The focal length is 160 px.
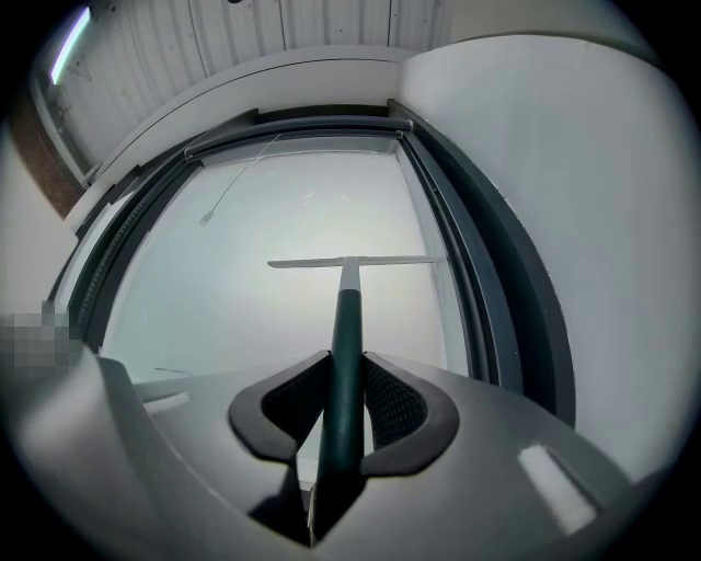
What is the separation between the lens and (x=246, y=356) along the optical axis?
0.580 feet

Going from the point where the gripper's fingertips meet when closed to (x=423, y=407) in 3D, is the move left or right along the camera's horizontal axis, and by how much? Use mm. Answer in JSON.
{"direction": "right", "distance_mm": 34}

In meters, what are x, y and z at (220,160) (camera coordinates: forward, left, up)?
(0.422, 0.474, 0.419)

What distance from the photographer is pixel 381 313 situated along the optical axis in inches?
8.31

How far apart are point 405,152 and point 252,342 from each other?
504 mm

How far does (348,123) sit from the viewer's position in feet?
1.157

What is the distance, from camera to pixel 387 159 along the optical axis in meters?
0.422

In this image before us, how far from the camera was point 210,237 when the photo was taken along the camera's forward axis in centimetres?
27.1

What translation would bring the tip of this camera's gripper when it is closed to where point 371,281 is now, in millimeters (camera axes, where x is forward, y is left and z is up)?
(127, -34, 48)

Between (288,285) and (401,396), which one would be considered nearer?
(401,396)

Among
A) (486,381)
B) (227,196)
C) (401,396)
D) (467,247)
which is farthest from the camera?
(227,196)

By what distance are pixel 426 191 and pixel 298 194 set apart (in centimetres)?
26.0

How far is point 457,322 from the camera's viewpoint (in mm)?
169

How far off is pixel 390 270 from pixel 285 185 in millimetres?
319

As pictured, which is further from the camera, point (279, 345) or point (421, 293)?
point (421, 293)

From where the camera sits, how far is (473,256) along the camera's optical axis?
0.510 feet

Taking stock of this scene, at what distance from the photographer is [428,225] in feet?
0.825

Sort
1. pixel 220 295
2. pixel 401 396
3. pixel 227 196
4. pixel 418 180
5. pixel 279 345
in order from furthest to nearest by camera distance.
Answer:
pixel 227 196 > pixel 418 180 > pixel 220 295 > pixel 279 345 > pixel 401 396

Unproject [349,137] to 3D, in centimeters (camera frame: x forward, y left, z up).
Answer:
(39.5, 0.9, 40.6)

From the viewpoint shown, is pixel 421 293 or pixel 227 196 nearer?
pixel 421 293

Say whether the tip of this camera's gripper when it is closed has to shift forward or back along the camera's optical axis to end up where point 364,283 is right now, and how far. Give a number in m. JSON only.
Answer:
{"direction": "forward", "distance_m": 0.125}

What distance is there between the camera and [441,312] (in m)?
0.202

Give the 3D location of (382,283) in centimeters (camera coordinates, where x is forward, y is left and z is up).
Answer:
(23.2, -4.3, -0.8)

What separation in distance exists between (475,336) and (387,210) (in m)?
0.260

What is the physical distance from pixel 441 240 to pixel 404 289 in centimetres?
8.7

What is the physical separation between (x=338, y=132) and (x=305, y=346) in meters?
0.517

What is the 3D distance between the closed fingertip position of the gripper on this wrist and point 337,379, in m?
0.018
